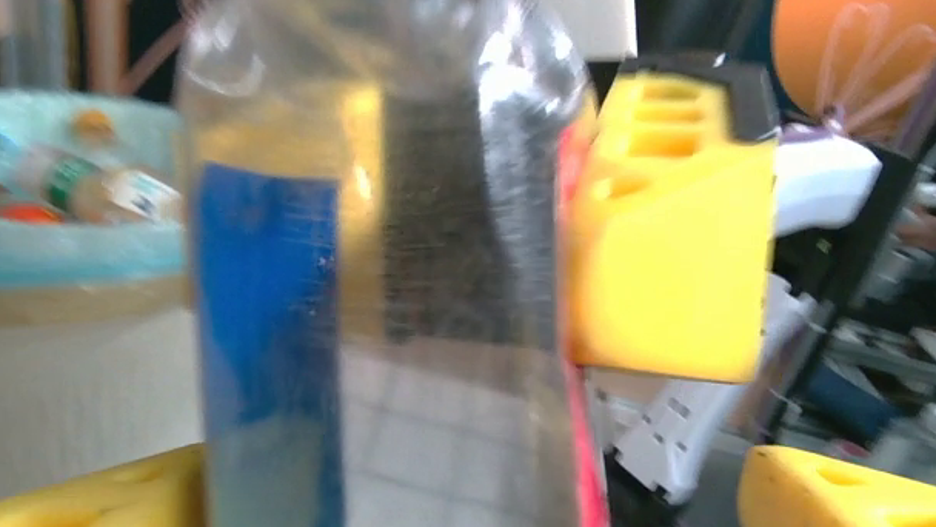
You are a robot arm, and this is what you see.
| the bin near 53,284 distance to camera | 34.5 centimetres |
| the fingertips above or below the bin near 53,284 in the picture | below |
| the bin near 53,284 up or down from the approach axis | down |
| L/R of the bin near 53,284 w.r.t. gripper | left |
